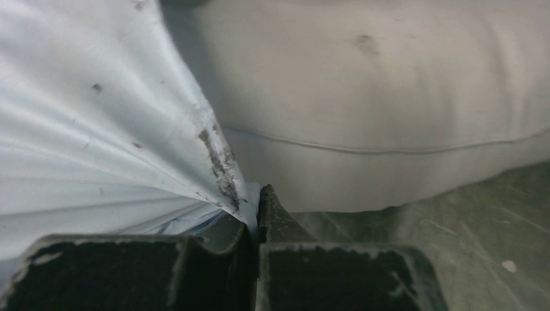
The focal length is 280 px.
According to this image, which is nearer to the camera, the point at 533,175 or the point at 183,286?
the point at 183,286

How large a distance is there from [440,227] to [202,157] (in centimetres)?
30.5

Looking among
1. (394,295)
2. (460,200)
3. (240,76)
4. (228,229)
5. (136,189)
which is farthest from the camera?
(460,200)

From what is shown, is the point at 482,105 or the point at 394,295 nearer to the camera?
the point at 394,295

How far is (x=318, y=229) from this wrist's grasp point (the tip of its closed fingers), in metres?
0.270

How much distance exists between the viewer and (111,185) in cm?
11.9

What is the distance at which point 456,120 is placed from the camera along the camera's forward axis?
0.159 metres

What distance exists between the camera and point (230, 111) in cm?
14.6

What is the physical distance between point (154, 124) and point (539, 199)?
35.6 centimetres

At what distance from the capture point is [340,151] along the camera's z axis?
0.494 ft

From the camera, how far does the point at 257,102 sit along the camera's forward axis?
0.491ft

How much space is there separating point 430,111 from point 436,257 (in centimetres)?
21.7

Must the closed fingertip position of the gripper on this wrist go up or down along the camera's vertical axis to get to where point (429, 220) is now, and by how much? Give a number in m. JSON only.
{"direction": "down", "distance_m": 0.057}

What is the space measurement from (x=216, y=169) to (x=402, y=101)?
0.111 meters

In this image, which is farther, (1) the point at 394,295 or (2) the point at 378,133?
(2) the point at 378,133

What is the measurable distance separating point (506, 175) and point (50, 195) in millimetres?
392

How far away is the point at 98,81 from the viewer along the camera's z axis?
0.131m

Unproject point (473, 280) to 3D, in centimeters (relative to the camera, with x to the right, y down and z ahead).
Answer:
(19.8, 12.3, 27.4)

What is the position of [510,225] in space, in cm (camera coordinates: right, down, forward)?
(23.9, 6.9, 27.9)

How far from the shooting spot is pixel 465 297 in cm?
27.2

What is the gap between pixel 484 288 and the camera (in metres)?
0.267

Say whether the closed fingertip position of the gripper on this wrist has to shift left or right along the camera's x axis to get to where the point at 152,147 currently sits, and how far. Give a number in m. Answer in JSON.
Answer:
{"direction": "left", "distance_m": 0.045}

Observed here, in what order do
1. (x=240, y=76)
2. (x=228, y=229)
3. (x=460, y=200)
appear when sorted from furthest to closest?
(x=460, y=200), (x=240, y=76), (x=228, y=229)

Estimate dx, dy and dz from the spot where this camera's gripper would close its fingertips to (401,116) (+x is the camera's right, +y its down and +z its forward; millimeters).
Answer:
(77, -40, 6)

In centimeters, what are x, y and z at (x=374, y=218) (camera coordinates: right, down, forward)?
(13.0, 7.9, 36.2)

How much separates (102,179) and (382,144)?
0.139 meters

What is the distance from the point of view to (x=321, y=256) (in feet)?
0.108
